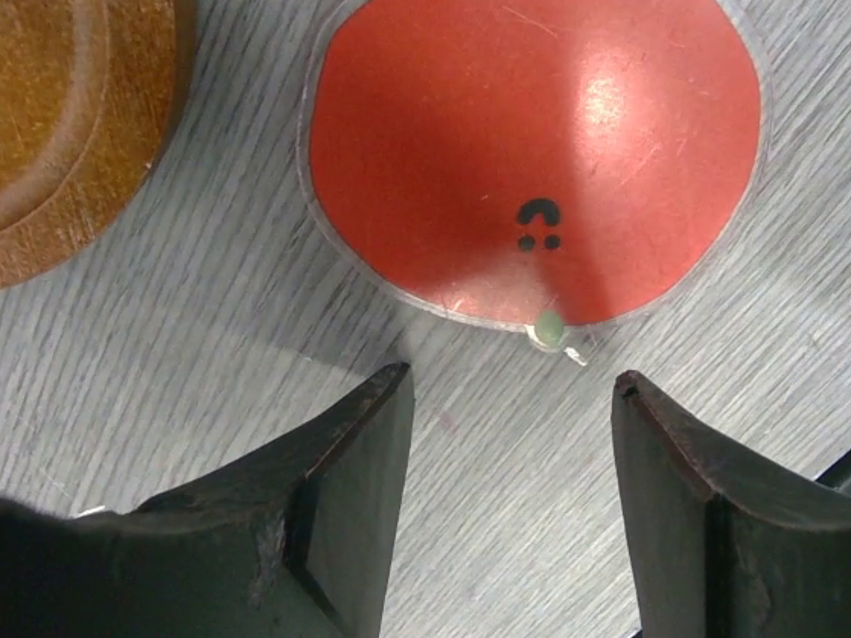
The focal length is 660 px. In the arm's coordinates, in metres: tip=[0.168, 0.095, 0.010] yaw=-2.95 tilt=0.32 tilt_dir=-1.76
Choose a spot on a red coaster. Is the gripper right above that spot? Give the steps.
Red coaster: at (538, 113)
Where the gripper would land: (507, 369)
Gap right in the image ≈ 0.007 m
Gap up in the image ≈ 0.061 m
Image right, in the arm's axes = (cos(yaw), sin(yaw)) = (cos(-2.95), sin(-2.95)) = (-0.982, -0.190)
Image up, in the arm's axes = (-sin(yaw), cos(yaw)) = (0.190, -0.982)
Move = gap right × image right + gap up × image up = 0.007 × (-0.982, -0.190) + 0.061 × (0.190, -0.982) = (0.005, -0.061) m
Goal = tip + move = (0.168, 0.095) + (0.005, -0.061) = (0.173, 0.034) m
Distance to move = √(0.005² + (-0.061)²) = 0.061 m
Lined up (within 0.02 m)? 0.061 ≥ 0.02, so no
